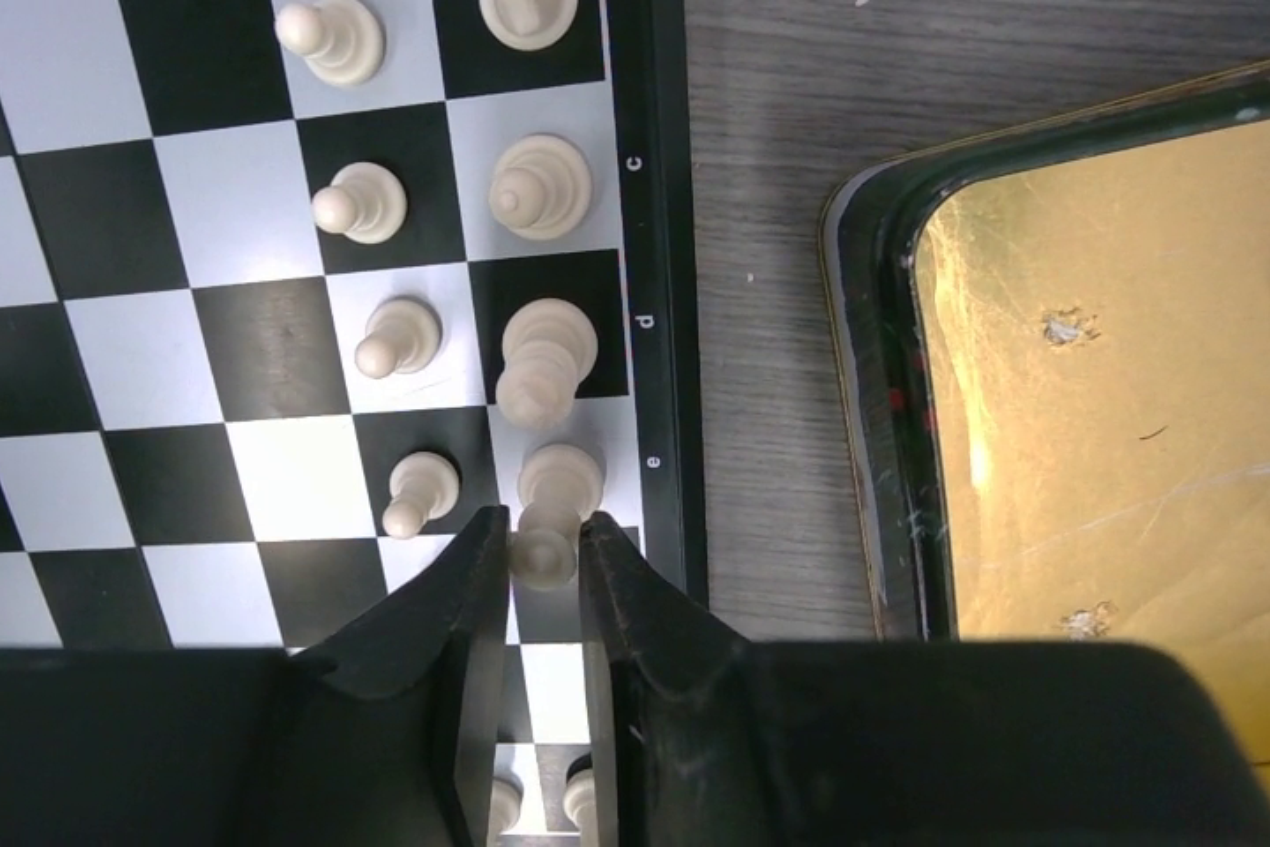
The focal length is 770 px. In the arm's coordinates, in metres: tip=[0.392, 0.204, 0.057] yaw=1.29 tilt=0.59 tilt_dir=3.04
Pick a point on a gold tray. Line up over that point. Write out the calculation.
Gold tray: at (1122, 353)
Spot straight below the gripper: (539, 525)
Gap right in the image ≈ 0.121 m
Gap up in the image ≈ 0.030 m
Image right, in the arm's axes = (cos(yaw), sin(yaw)) = (cos(1.29), sin(1.29)) = (0.277, 0.961)
Image up, in the arm's axes = (-sin(yaw), cos(yaw)) = (-0.961, 0.277)
Move = gap right × image right + gap up × image up = 0.121 × (0.277, 0.961) + 0.030 × (-0.961, 0.277) = (0.005, 0.125) m
New position = tip + move = (0.392, 0.204) + (0.005, 0.125) = (0.397, 0.329) m
Distance to move = √(0.005² + 0.125²) = 0.125 m
Already lined up (within 0.02 m)? 0.125 ≥ 0.02, so no
